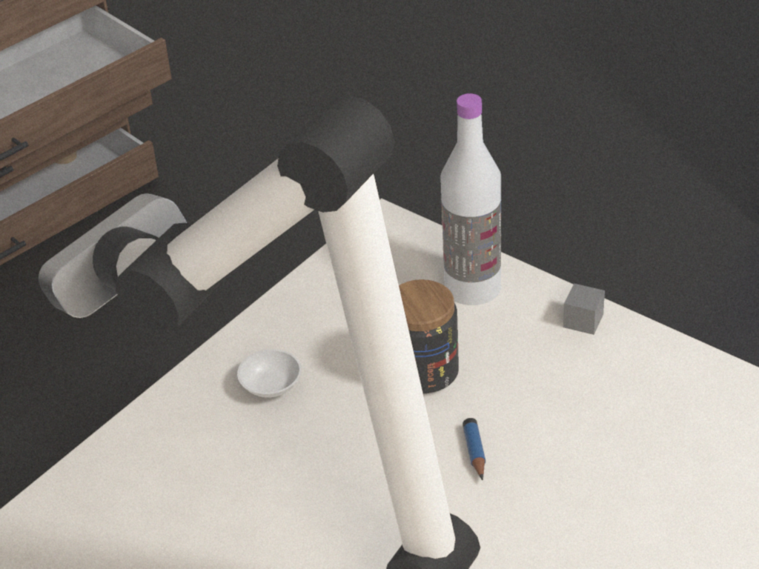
[request] Are the camera and the block seen at x=583, y=309 separated by more than 3.7 feet?
[reply] yep
[request] what depth is the jar seen at x=432, y=332 at
Answer in feet. Round it. Say it as you would aloud.
[reply] six feet
[request] How far into the scene is the marker seen at x=474, y=445, counting from the camera in feet? Round it. Say it as you would aloud.
[reply] six feet
[request] What's the depth of the bottle seen at x=471, y=212 in this frame in feet? Round it. Say it as you would aloud.
[reply] seven feet
[request] How far is the spot at pixel x=150, y=381 from where the picture was taken in feet? Round it. Say it as you would aloud.
[reply] ten feet
[request] Please tell me the depth of the spot at pixel x=343, y=355 as seen from the camera. Answer in feet. Round it. Say it as you would aloud.
[reply] seven feet
